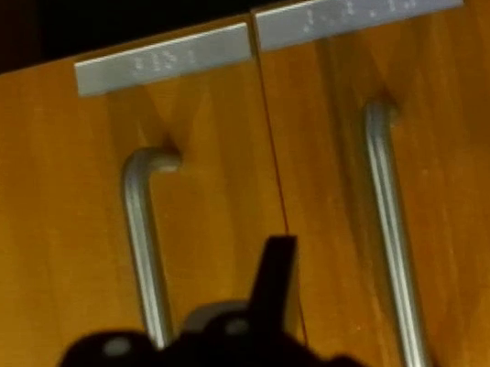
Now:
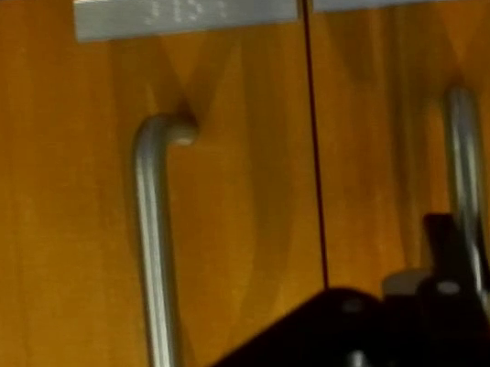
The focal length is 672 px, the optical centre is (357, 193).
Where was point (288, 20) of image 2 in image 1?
[244, 59]
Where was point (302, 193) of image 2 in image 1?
[268, 202]
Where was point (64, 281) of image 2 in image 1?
[86, 295]
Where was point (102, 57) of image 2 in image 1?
[100, 107]
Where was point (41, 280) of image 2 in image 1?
[68, 296]
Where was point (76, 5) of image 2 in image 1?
[77, 67]
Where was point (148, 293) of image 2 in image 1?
[142, 293]
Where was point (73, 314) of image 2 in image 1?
[96, 321]
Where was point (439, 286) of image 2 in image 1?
on the gripper
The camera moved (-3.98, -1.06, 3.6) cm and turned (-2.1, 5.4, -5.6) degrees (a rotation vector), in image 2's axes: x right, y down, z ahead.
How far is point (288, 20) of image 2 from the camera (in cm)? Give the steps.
Same point in image 1: (244, 59)
Lens distortion: small
Corrected for the turn = (244, 59) rotated by (2.1, -5.4, 5.6) degrees = (192, 16)
Shift in x = 192 − 288 = -96 px
Pixels from centre = 192 − 357 = -165 px
Depth = (focal length × move right − pixels from centre × move ahead) / shift = (672 × (-3.98) − (-165) × 3.6) / (-96) = (-2674.56 − (-594)) / (-96) = -2080.56 / (-96) = 21.7 cm
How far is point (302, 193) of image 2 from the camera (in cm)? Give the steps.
Same point in image 1: (268, 202)
Lens distortion: small
Corrected for the turn = (268, 202) rotated by (2.1, -5.4, 5.6) degrees = (203, 165)
Shift in x = 203 − 302 = -99 px
Pixels from centre = 203 − 357 = -154 px
Depth = (focal length × move right − pixels from centre × move ahead) / shift = (672 × (-3.98) − (-154) × 3.6) / (-99) = (-2674.56 − (-554.4)) / (-99) = -2120.16 / (-99) = 21.4 cm
